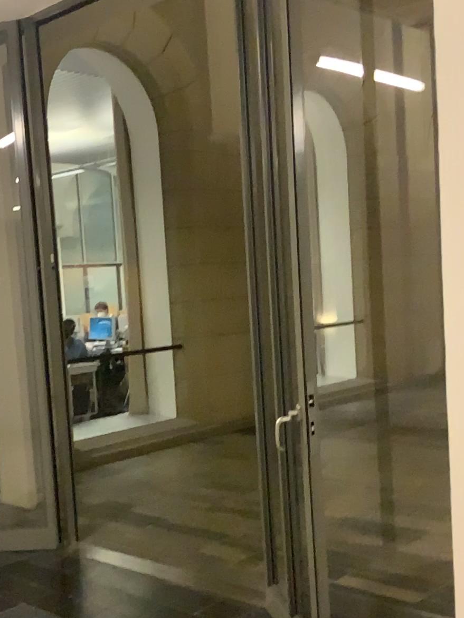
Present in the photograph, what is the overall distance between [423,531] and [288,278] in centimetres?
242

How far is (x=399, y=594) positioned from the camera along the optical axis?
3911 mm

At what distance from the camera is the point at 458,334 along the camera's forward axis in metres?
2.72

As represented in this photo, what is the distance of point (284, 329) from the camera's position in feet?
10.1

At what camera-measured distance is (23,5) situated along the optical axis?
4.82 metres

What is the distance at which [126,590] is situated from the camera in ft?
13.5

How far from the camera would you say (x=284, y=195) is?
3.02 metres

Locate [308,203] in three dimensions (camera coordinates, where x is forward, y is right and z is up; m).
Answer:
(3.02, 0.27, 0.37)

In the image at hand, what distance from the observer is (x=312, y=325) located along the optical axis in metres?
3.10

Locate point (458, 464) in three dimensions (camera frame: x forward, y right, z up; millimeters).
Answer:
(2742, 731, -502)

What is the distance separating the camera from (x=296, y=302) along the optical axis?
3046 millimetres

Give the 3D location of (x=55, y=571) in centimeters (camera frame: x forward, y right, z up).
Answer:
(445, -96, -142)

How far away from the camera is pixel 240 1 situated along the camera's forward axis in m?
3.77
